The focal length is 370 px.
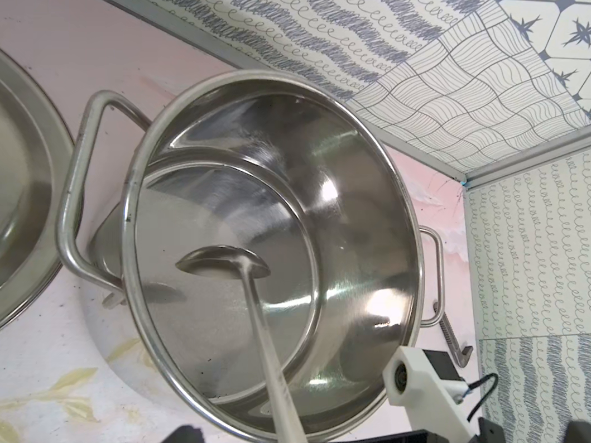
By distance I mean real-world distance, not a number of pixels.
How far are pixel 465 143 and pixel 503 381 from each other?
0.46 m

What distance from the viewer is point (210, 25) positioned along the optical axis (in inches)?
19.69

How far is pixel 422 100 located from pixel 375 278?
324 mm

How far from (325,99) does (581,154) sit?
1.957 feet

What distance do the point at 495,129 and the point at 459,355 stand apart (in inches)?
15.52

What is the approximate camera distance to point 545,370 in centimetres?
61.3

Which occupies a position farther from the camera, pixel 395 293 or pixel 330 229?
pixel 330 229

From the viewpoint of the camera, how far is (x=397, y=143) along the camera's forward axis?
0.68 metres

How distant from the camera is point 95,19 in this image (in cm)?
42.8

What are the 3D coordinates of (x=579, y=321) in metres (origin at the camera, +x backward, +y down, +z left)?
(-0.578, 0.169, -0.510)

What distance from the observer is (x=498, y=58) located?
484 millimetres

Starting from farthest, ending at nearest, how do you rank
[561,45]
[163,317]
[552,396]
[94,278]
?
[552,396], [561,45], [163,317], [94,278]

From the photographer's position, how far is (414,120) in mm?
638

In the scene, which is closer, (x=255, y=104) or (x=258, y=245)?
(x=255, y=104)

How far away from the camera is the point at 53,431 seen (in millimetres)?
332

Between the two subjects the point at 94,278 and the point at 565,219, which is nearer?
the point at 94,278

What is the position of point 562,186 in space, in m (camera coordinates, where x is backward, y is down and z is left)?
(-0.648, -0.068, -0.526)

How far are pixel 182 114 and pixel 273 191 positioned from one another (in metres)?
0.22

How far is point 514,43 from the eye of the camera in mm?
456

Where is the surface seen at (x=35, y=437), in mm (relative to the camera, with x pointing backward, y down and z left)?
(-327, 150, 184)

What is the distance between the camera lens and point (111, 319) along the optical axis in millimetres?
360

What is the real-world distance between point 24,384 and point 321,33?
1.435ft

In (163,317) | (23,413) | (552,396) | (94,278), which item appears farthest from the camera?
(552,396)
